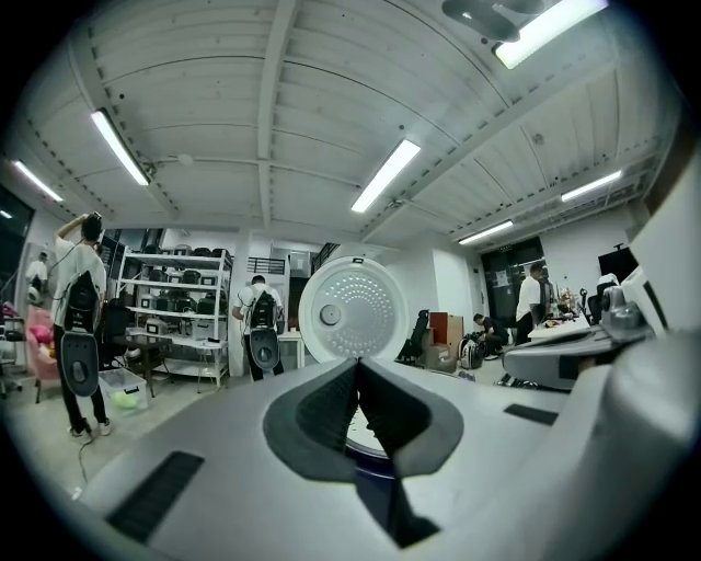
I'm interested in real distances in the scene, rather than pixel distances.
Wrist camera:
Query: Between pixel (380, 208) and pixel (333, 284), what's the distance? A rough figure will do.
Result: 2.8m
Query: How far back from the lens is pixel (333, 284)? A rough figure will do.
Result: 0.4m
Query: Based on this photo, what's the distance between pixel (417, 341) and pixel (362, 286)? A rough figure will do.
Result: 2.7m
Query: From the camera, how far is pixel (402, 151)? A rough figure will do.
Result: 1.2m
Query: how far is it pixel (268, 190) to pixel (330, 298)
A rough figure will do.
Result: 2.4m
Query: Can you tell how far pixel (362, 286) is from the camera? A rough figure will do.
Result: 0.4m
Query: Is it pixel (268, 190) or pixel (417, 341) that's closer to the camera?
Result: pixel (268, 190)
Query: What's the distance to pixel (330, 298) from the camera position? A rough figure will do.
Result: 0.3m
